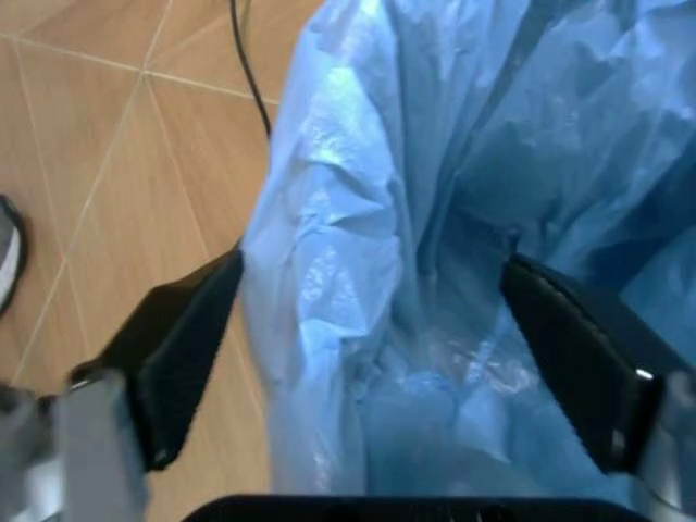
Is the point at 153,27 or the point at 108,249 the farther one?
the point at 153,27

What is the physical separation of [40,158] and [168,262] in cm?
20.7

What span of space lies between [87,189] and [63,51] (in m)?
0.171

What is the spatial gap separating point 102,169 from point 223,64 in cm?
16.9

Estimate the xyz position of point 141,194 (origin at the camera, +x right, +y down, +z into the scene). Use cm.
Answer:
(-23.2, -5.9, 39.6)

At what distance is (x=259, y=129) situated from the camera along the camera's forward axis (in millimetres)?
404

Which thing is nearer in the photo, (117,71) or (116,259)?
(116,259)

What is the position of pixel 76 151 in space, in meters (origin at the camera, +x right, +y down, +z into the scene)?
(-0.324, -0.101, 0.418)

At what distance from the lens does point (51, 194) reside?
0.406m

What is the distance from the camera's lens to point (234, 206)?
0.383 m

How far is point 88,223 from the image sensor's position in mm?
393

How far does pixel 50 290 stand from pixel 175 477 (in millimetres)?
212

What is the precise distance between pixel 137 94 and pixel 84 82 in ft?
0.257

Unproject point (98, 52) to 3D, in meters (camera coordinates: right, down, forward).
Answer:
(-0.323, -0.206, 0.453)

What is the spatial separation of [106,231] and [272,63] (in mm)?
238

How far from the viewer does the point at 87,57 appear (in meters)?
0.453

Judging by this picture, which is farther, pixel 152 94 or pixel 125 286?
pixel 152 94

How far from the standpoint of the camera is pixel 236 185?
389mm

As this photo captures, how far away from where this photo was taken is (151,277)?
14.60 inches

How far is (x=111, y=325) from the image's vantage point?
36.1 cm

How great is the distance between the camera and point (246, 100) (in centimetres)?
41.5
